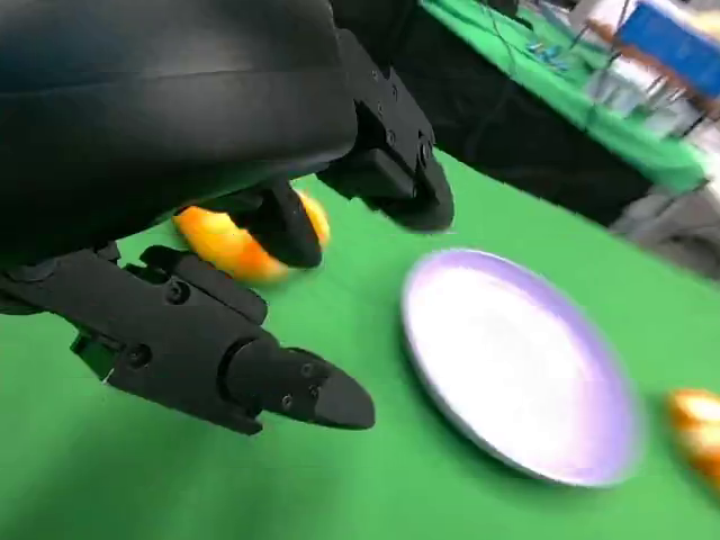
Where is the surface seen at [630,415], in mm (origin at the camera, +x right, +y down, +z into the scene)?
(191, 105, 317)

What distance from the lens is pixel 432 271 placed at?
0.35 metres

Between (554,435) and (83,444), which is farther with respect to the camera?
(554,435)

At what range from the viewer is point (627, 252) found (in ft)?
2.00

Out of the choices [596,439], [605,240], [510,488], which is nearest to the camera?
[510,488]

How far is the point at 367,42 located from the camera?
2.501 feet

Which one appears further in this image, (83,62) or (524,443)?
(524,443)

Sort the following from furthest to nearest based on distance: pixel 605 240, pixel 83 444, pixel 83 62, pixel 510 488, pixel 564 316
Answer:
pixel 605 240 > pixel 564 316 > pixel 510 488 > pixel 83 444 > pixel 83 62

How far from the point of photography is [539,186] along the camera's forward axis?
891 millimetres

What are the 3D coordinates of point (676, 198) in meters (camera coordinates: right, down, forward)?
(0.609, -0.144, 0.860)

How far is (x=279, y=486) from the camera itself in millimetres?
210

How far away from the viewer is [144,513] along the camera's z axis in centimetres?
18.0

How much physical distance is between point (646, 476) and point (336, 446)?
0.794 feet

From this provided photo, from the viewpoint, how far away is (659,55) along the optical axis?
2.680ft

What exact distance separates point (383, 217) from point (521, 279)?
13.6 centimetres

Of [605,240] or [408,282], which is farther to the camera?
[605,240]

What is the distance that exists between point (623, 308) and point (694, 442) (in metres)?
0.18

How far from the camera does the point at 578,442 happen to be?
30.5 cm

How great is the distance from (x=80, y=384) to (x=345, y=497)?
0.453 ft

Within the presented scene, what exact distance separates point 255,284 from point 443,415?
5.83 inches

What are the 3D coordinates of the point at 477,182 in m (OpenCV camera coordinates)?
(0.141, -0.113, 0.561)

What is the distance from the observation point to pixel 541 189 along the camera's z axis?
2.939ft

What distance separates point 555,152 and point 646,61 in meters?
0.24
